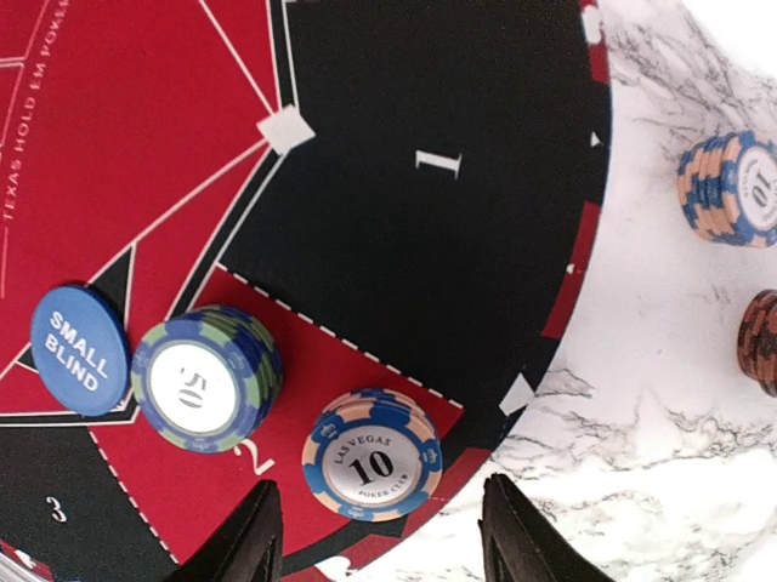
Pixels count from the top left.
[INFO] side offset from the gripper to the blue disc at <79, 338>: left 10 cm
[INFO] the blue disc at <79, 338> offset from the jaw tips along pointing direction: 4 cm
